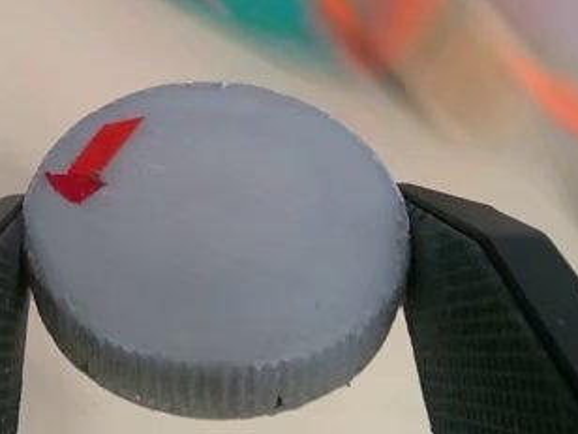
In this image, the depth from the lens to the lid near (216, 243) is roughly nine centimetres.
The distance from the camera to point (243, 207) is nine centimetres.
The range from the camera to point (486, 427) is eight centimetres.
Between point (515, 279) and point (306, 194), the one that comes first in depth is point (515, 279).
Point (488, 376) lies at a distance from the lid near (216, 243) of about three centimetres.
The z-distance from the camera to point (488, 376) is eight centimetres.
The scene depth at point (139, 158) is ten centimetres.
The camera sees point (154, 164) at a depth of ten centimetres.
